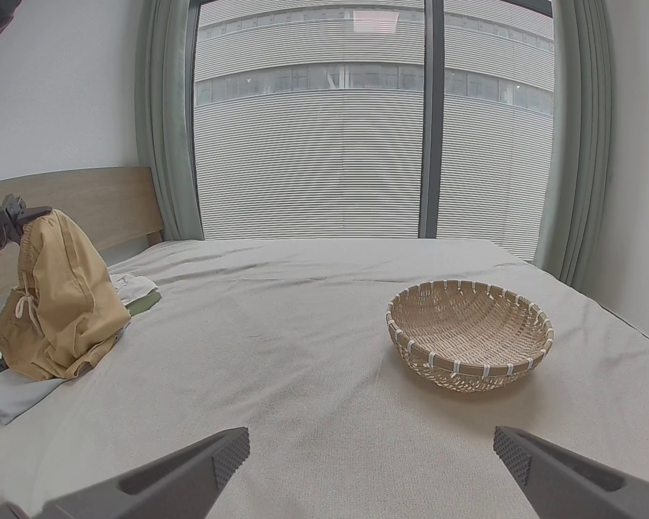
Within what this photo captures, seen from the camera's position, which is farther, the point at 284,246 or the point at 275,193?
the point at 275,193

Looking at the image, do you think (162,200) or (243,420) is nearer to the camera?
(243,420)

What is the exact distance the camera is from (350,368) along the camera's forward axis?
1.286 ft

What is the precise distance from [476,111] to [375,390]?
1.536 metres

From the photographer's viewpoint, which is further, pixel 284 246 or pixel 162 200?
pixel 162 200

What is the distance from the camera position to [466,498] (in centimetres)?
16.6

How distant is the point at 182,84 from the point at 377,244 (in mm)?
1450

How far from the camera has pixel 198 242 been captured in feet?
4.916

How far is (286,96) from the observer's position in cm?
144.3

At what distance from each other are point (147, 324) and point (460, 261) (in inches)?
41.10

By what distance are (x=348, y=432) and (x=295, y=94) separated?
164.8cm

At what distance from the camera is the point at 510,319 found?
0.414 metres

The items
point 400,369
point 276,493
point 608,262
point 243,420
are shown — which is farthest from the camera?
point 608,262

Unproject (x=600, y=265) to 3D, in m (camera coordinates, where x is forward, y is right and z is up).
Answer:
(1.059, 1.624, 0.030)

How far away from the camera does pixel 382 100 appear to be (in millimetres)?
1386

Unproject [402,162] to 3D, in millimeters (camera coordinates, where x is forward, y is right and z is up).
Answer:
(1461, 433, 573)

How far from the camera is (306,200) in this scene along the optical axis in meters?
1.573

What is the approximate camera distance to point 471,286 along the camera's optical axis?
48.9 centimetres

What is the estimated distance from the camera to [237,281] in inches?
32.34

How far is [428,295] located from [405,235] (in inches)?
43.74

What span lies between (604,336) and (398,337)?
0.517 m

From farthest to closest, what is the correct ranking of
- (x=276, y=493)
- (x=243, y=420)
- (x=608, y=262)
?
(x=608, y=262) > (x=243, y=420) > (x=276, y=493)

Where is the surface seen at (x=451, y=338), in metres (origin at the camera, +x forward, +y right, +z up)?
(0.449, 0.241, -0.147)
